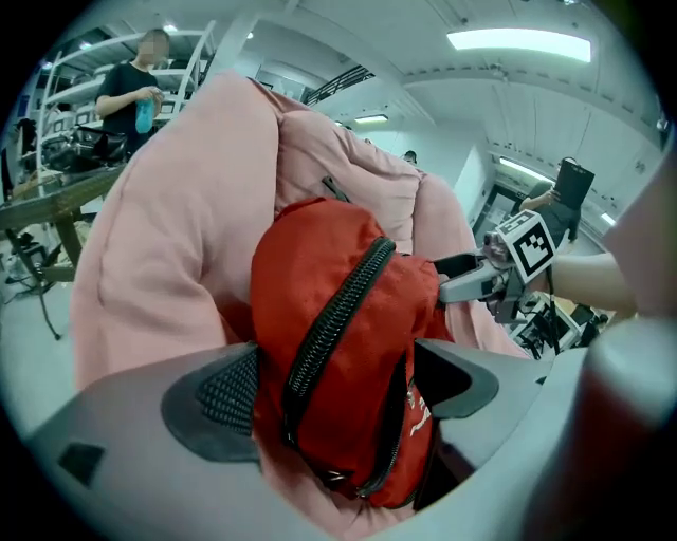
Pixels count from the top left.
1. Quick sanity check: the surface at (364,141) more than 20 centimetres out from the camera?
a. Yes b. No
a
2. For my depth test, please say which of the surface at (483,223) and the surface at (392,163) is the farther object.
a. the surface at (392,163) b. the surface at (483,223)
b
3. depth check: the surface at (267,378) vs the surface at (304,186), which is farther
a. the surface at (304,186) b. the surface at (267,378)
a
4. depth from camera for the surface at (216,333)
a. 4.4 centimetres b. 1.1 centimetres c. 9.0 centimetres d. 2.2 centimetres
c
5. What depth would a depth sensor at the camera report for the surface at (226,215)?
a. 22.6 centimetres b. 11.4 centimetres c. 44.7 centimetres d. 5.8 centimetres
b
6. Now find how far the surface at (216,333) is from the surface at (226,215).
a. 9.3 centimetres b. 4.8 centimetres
a
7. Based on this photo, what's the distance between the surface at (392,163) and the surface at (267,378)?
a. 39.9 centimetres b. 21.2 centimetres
a
